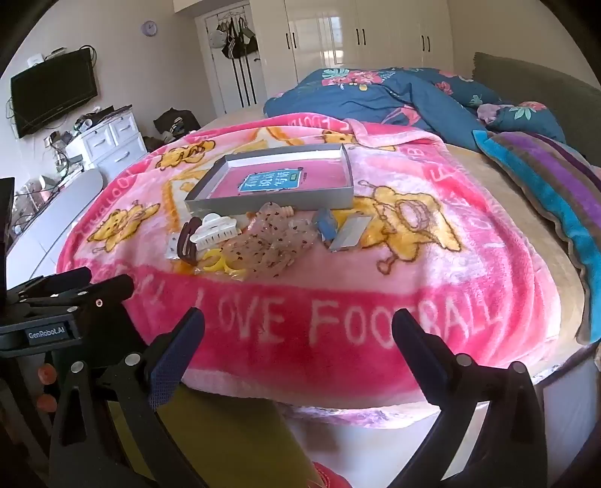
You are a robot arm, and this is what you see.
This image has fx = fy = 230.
- Looking at this photo, what's the depth of point (268,134) (centimeters)?
- As far as I can tell, point (268,134) is 69.6 centimetres from the camera.
- Say how far point (268,134) is from point (386,99). In centimeters, please.
- Point (268,134) and point (386,99) are 41.6 centimetres apart.
- How far is point (386,99) from where the picture was taken (centimeters)?
- The z-distance from the camera to point (386,99) is 61.0 centimetres.
- How far off is point (268,196) from whoever took this picture (centimeters)?
- The distance between the lens and point (268,196) is 36.5 centimetres.
